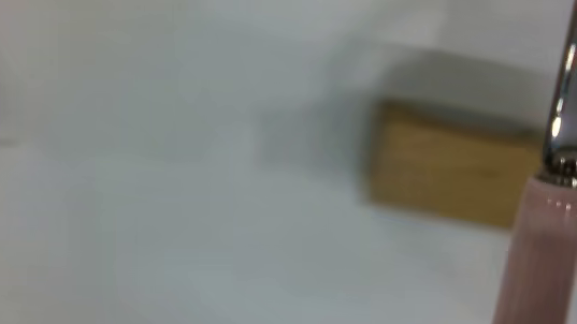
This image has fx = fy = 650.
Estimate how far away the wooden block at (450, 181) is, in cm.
20.5
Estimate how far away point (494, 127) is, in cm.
22.1
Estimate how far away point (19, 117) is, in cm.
24.5
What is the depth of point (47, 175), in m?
0.254
